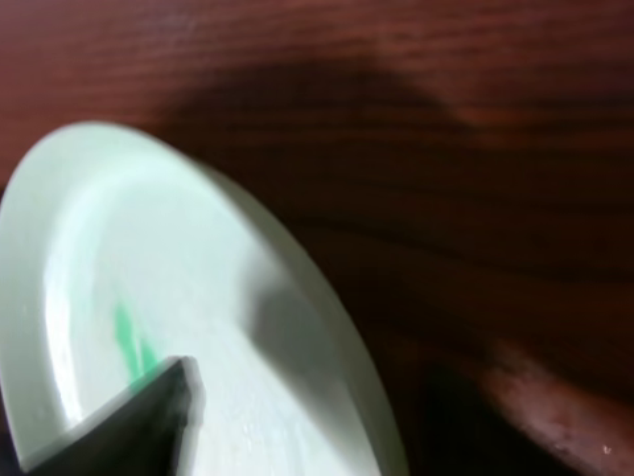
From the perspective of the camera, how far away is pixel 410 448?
0.122 meters

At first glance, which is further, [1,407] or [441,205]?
[1,407]

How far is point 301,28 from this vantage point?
0.136m

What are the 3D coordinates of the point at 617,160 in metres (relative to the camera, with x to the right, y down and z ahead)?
(0.068, -0.017, 0.099)

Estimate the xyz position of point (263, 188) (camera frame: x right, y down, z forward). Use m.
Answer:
(-0.018, -0.017, 0.144)

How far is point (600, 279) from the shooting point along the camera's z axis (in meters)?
0.101

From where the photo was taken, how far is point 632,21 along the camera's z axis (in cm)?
9.7

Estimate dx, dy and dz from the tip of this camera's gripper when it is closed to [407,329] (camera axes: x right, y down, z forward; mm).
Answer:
(29, -9, 27)

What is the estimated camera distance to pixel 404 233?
12.2cm

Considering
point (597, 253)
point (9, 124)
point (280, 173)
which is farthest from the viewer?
point (9, 124)

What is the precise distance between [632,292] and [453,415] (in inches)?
2.20

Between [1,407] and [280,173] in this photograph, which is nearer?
[280,173]

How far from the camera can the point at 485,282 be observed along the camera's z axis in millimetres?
112

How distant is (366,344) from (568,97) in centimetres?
8.3

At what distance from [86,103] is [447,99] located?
15.8 centimetres

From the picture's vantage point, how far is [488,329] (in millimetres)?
112

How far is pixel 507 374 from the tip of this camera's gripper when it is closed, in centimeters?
5.5

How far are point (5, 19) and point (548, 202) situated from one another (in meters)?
0.271

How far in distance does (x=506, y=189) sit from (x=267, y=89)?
82mm

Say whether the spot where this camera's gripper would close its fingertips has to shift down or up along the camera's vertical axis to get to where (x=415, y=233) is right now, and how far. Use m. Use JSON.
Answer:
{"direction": "up", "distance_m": 0.036}

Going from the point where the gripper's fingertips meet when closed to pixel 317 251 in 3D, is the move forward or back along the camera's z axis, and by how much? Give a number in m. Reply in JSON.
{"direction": "forward", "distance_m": 0.040}

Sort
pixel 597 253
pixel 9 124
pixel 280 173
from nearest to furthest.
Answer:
pixel 597 253 < pixel 280 173 < pixel 9 124

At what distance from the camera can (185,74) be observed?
0.525 feet

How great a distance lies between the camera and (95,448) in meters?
0.058

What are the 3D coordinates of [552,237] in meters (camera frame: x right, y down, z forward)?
(0.057, 0.000, 0.105)

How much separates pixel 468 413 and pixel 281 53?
119 mm

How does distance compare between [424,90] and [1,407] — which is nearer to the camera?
[424,90]
